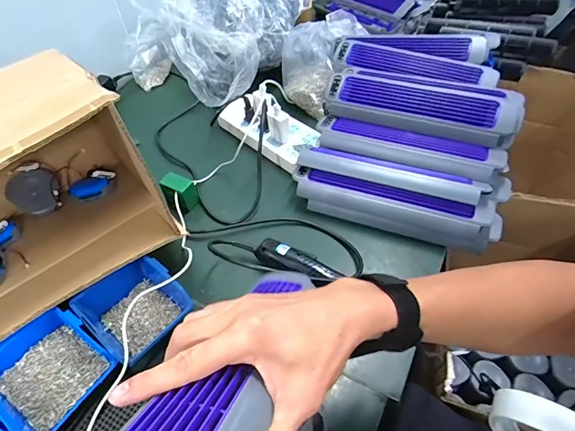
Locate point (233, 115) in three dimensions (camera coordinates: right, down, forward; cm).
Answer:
(-10.7, -19.8, 76.4)

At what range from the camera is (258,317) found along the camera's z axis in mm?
258

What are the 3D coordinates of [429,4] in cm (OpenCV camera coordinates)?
(38.5, -57.4, 106.4)

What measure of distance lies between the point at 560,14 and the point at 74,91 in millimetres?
1596

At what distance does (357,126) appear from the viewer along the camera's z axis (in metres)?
0.689

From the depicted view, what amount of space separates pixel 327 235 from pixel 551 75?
1102mm

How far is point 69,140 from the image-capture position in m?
0.660

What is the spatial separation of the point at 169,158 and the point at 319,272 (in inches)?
15.87

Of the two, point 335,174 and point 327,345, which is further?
point 335,174

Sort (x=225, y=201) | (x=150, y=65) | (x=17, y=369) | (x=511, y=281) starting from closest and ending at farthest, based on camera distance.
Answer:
(x=511, y=281) < (x=17, y=369) < (x=225, y=201) < (x=150, y=65)

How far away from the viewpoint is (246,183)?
69.9 cm

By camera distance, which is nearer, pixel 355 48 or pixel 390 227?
pixel 390 227

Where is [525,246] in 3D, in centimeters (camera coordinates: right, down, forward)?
(66.5, 8.6, 110.3)

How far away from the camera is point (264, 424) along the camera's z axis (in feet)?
0.798

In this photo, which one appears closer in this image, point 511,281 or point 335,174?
point 511,281

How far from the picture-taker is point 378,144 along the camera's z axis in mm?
668

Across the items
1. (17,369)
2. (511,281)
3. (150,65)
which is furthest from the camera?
(150,65)

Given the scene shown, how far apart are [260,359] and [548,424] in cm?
47.9

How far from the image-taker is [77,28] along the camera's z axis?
785 millimetres

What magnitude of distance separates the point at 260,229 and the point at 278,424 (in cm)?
40.6

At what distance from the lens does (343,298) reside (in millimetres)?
294

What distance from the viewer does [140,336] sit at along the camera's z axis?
0.512m

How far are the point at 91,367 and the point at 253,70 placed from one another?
0.592 m
